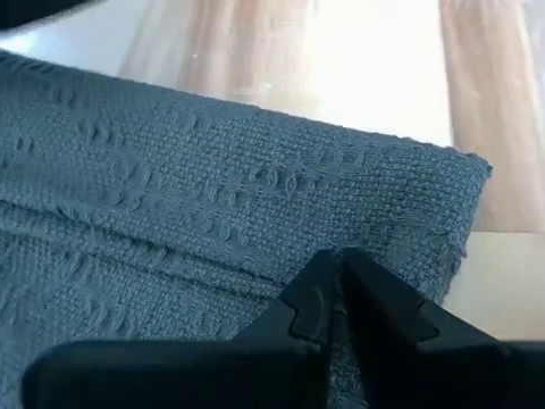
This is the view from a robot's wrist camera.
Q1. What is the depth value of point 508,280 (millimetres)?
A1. around 95 millimetres

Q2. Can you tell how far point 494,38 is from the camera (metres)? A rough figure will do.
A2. around 0.12 metres

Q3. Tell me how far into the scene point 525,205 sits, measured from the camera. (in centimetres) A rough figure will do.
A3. around 10 centimetres

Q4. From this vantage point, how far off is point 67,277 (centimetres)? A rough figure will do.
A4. around 13 centimetres

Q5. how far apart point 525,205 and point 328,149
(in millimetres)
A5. around 62 millimetres

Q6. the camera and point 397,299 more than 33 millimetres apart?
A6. yes

